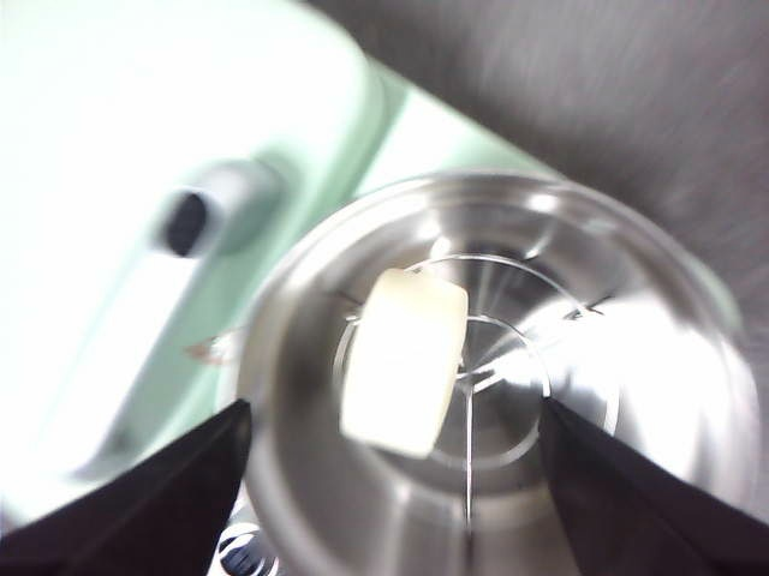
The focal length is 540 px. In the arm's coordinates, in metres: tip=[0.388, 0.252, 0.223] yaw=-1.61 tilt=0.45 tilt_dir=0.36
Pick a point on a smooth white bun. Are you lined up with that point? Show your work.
Smooth white bun: at (403, 361)
Going straight down, the gripper lands at: (425, 383)
Gap right in the image ≈ -0.007 m
Gap up in the image ≈ 0.007 m
Image right, in the arm's axes = (cos(yaw), sin(yaw)) = (cos(-1.61), sin(-1.61)) = (-0.039, -0.999)
Image up, in the arm's axes = (-sin(yaw), cos(yaw)) = (0.999, -0.039)
Move = gap right · image right + gap up · image up = -0.007 · (-0.039, -0.999) + 0.007 · (0.999, -0.039) = (0.007, 0.007) m
New position = tip + move = (0.388, 0.252) + (0.007, 0.007) = (0.395, 0.259) m
Distance to move = √(0.007² + 0.007²) = 0.010 m
Lined up (within 0.02 m)? 0.010 < 0.02, so yes
